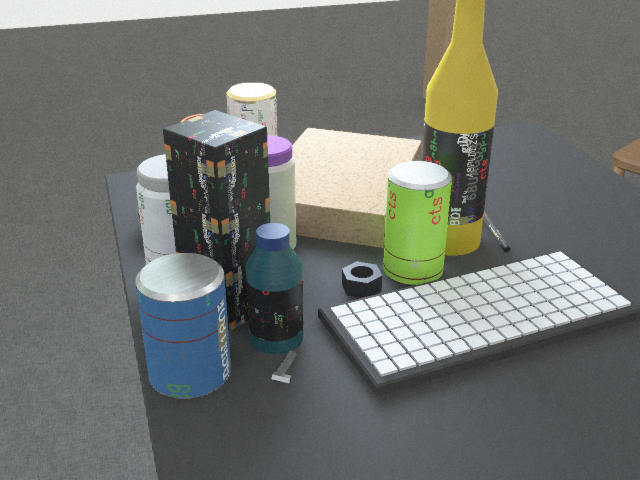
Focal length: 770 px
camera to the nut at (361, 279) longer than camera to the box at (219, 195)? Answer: Yes
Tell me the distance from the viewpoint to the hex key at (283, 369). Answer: About 69.8 centimetres
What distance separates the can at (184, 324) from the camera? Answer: About 63.0 centimetres
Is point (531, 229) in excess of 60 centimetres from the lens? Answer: Yes
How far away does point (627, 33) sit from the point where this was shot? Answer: About 475.9 centimetres
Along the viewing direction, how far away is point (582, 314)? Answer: About 75.6 centimetres
